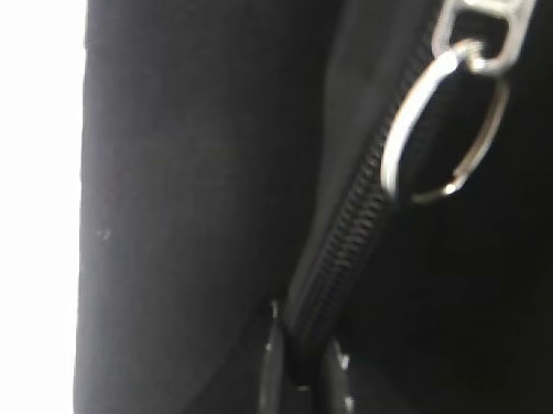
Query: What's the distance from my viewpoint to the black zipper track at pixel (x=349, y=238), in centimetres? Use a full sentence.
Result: The estimated depth of the black zipper track at pixel (x=349, y=238) from the camera is 9.5 cm.
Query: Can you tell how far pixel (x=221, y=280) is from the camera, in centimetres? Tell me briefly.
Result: From the lens, pixel (x=221, y=280) is about 15.1 cm away.
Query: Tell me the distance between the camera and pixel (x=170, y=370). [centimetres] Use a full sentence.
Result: Relative to the camera, pixel (x=170, y=370) sits at a depth of 15.9 cm.
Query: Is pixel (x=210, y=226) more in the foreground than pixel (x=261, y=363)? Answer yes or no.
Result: No.
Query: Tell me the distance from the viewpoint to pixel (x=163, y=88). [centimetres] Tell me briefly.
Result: Pixel (x=163, y=88) sits 14.1 cm from the camera.
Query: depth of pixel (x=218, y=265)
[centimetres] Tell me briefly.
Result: The photo places pixel (x=218, y=265) at a depth of 15.1 cm.
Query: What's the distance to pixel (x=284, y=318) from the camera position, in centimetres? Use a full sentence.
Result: From the viewpoint of this photo, pixel (x=284, y=318) is 10.5 cm away.
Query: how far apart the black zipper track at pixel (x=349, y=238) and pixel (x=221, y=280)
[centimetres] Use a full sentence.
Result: From the black zipper track at pixel (x=349, y=238) to pixel (x=221, y=280) it is 6.4 cm.
